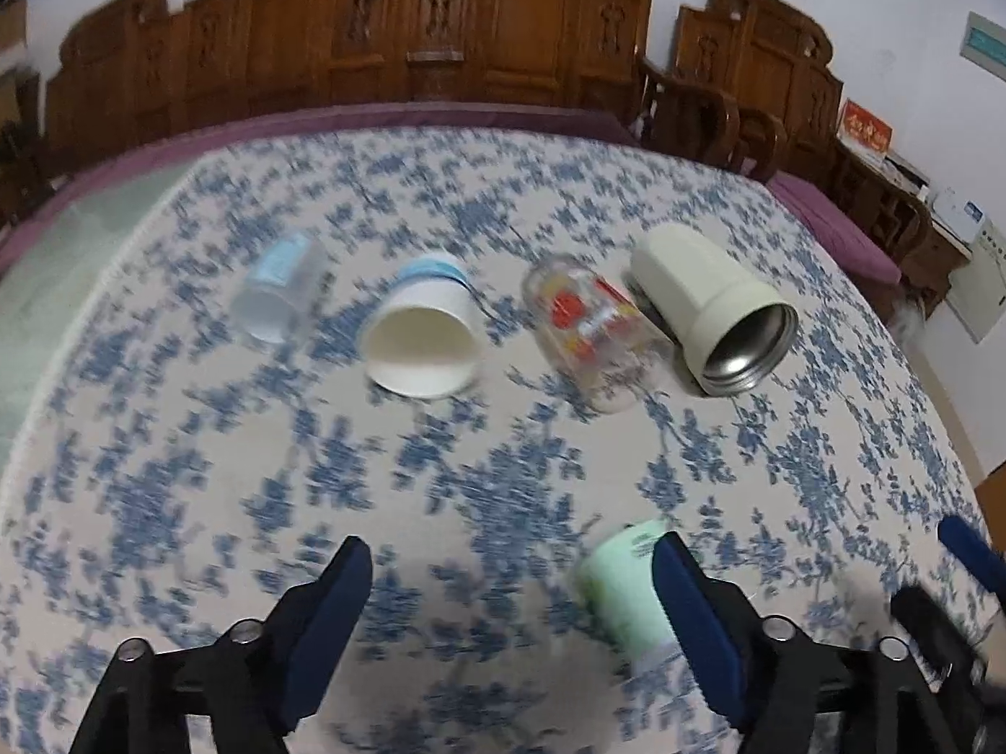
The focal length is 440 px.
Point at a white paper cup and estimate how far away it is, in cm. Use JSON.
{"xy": [425, 339], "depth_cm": 24.7}
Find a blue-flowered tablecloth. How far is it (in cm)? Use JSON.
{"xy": [443, 512], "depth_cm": 23.4}
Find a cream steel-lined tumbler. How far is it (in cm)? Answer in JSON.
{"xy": [717, 310], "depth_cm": 26.2}
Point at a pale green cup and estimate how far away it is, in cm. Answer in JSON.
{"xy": [623, 591], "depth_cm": 17.7}
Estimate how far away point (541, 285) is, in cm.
29.0
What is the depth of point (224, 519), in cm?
21.0
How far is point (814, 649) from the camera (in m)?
0.063
